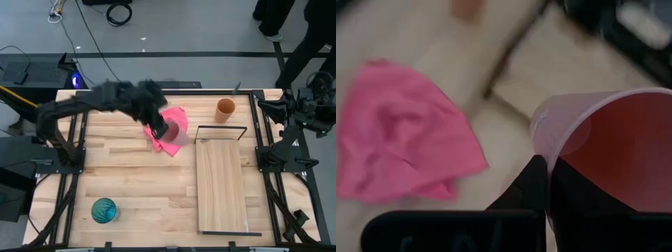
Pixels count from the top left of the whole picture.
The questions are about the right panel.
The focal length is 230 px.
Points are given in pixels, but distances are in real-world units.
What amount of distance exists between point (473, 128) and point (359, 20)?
264 mm

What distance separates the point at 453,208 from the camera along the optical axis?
0.381m

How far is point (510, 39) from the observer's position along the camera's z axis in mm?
482

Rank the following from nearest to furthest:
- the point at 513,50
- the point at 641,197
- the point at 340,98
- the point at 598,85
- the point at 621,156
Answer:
the point at 641,197 < the point at 621,156 < the point at 340,98 < the point at 513,50 < the point at 598,85

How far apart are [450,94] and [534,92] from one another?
0.153m

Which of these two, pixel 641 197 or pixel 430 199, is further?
pixel 430 199

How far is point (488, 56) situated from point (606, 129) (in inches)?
13.60

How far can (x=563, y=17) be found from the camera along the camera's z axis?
0.536m

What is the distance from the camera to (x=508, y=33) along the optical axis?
1.589 ft

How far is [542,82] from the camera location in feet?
1.412

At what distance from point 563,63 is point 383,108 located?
0.332m

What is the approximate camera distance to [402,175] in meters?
0.344

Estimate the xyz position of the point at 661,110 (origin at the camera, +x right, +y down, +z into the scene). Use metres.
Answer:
(0.083, -0.008, 0.112)

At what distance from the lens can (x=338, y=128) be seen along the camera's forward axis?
35.7 centimetres

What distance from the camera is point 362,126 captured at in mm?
354

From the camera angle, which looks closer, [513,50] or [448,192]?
[448,192]

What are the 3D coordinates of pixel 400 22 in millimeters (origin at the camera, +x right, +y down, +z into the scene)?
(-186, -187, 425)

